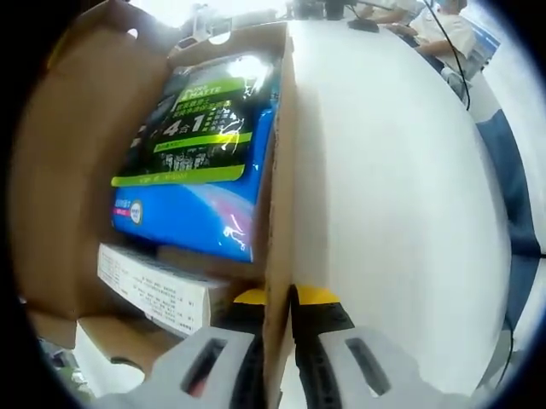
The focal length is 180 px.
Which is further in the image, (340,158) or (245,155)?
(340,158)

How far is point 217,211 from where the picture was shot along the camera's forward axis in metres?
0.084

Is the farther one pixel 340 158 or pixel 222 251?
pixel 340 158

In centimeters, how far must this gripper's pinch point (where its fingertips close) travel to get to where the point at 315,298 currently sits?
4.4

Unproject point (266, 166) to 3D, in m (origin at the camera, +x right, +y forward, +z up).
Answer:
(-0.008, 0.095, 0.022)

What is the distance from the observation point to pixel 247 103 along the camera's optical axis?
0.107 meters

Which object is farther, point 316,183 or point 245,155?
point 316,183

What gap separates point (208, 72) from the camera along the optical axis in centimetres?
12.8

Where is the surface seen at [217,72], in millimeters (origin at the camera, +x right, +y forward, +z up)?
(-61, 126, 126)

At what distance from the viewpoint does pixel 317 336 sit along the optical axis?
5.3cm

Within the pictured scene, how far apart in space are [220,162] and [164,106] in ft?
0.361

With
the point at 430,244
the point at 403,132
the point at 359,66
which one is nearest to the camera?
the point at 430,244

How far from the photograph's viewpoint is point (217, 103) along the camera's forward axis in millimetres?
108

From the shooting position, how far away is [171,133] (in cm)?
10.4

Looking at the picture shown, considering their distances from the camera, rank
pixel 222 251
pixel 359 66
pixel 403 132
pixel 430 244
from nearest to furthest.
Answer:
pixel 222 251 < pixel 430 244 < pixel 403 132 < pixel 359 66

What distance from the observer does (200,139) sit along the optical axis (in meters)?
0.097

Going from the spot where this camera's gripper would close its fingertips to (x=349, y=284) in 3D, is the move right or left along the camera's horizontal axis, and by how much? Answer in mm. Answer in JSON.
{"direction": "right", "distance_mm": 49}

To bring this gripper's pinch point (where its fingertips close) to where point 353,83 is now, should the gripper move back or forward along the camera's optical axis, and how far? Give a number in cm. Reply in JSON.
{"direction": "forward", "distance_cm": 4.9}

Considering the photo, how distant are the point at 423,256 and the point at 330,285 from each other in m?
0.080

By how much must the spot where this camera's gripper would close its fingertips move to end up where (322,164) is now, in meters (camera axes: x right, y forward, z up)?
(0.035, 0.018, 0.085)

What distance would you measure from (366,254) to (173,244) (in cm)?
12.6

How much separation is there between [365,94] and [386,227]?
157 millimetres

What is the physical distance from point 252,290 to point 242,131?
9.2 centimetres

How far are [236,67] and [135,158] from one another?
0.119 meters

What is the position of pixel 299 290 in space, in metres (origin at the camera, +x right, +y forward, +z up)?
(0.010, 0.097, -0.048)

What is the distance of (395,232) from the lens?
116 mm

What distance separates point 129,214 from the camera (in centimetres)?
9.3
